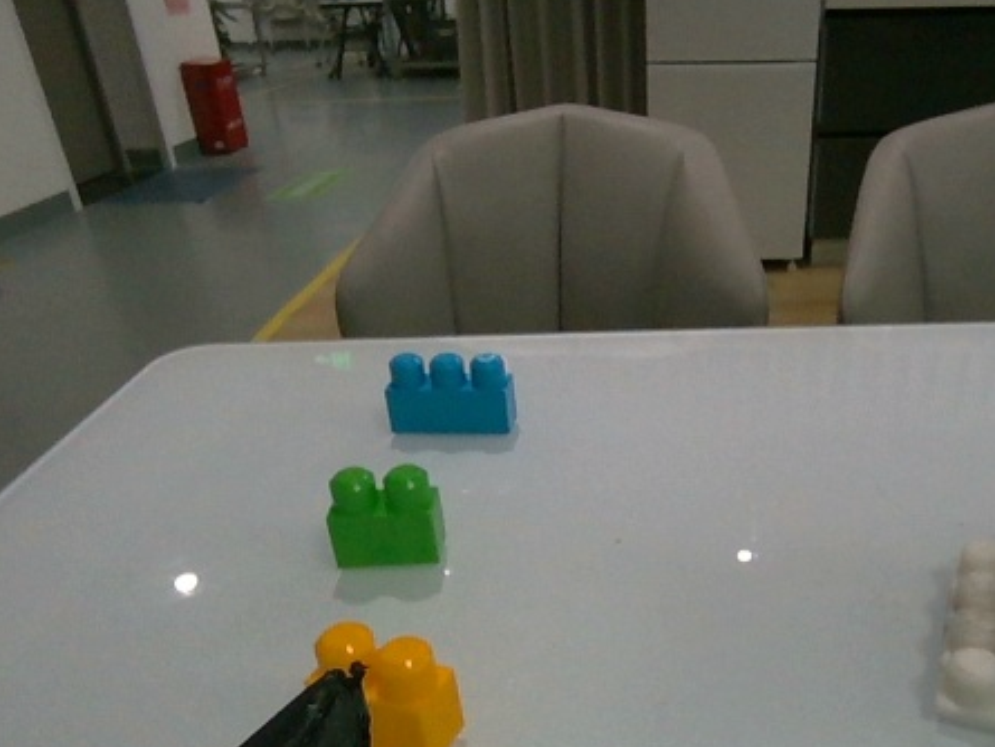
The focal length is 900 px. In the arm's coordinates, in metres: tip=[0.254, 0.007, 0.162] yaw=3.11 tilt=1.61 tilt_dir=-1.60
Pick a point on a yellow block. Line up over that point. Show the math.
Yellow block: pixel (390, 692)
Going straight down, the gripper lands: below the image
Gap right in the image ~ -0.107 m
Gap up in the image ~ 0.227 m
Image right, in the arm's axes = (cos(yaw), sin(yaw)) = (cos(3.11), sin(3.11)) = (-1.000, 0.032)
Image up, in the arm's axes = (-sin(yaw), cos(yaw)) = (-0.032, -1.000)
Move = gap right * image right + gap up * image up = -0.107 * (-1.000, 0.032) + 0.227 * (-0.032, -1.000) = (0.100, -0.230) m
New position = tip + move = (0.254, 0.007) + (0.100, -0.230) = (0.354, -0.223) m
Length of the move = sqrt(0.100**2 + (-0.230)**2) = 0.251 m
Lined up to begin with (within 0.02 m)? 0.251 >= 0.02, so no
